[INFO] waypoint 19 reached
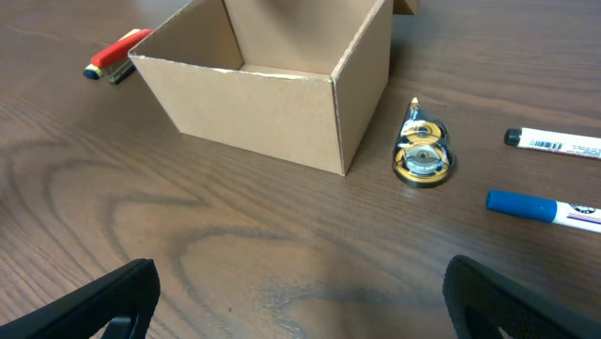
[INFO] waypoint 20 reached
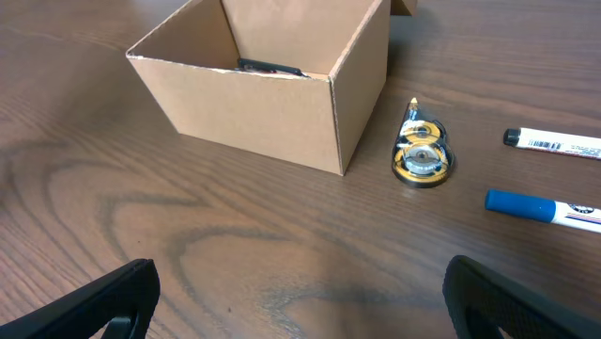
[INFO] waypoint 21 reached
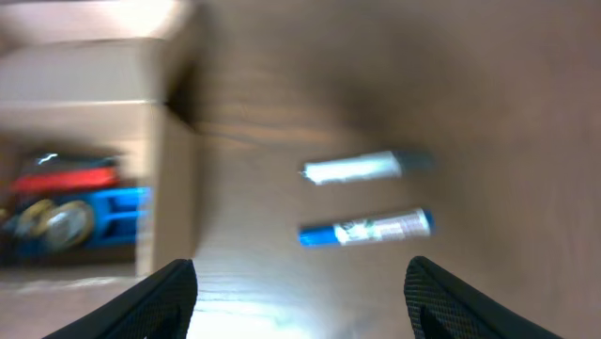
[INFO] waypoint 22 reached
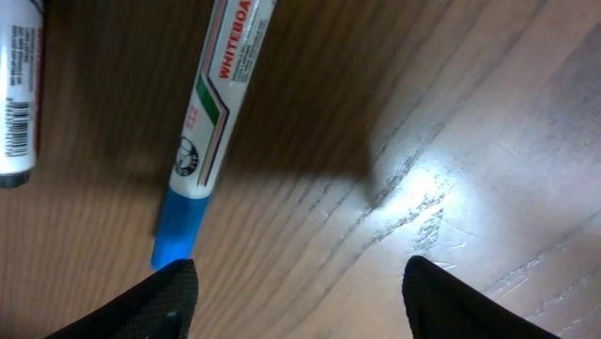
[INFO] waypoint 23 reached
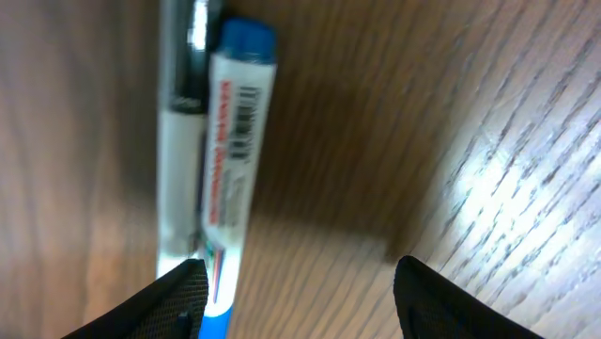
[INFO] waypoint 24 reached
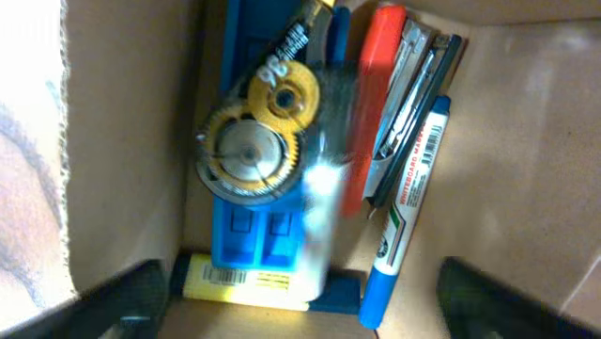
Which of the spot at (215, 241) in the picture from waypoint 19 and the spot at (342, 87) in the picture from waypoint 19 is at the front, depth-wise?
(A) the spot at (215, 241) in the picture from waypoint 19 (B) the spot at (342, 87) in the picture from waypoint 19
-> B
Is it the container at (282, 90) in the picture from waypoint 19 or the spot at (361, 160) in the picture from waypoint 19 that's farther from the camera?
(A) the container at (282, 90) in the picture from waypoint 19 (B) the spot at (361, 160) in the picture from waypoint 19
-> B
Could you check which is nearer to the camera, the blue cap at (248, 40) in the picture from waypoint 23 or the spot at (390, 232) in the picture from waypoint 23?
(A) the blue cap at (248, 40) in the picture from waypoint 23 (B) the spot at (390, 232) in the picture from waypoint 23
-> A
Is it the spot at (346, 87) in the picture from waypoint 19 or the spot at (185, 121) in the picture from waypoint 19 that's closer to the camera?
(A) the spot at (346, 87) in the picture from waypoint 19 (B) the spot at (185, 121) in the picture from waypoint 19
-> A
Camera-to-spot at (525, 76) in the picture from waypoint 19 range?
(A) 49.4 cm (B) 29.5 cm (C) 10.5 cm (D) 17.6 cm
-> B
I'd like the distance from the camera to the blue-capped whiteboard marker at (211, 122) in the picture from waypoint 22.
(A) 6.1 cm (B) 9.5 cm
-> B
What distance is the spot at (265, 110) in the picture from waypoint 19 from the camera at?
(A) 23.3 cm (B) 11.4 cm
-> A
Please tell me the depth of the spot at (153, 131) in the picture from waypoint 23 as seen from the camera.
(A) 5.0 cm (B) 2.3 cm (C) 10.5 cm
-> C
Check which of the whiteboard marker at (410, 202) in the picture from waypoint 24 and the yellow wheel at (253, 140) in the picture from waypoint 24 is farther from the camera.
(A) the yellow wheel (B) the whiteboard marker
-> B
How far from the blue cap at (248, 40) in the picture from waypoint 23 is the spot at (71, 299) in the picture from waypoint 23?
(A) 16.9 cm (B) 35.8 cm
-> A
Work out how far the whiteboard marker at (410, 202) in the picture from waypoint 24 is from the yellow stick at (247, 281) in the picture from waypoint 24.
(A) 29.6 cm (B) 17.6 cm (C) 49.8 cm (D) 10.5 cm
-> D
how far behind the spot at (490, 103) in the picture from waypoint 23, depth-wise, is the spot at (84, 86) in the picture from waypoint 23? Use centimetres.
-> 2.8 cm
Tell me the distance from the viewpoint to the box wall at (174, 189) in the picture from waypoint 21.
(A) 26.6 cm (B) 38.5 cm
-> A
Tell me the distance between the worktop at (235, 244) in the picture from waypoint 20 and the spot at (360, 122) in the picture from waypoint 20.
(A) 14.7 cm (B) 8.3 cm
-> A
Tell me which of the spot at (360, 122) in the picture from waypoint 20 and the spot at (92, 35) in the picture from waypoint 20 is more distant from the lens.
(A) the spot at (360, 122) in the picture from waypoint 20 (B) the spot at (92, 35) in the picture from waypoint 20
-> B
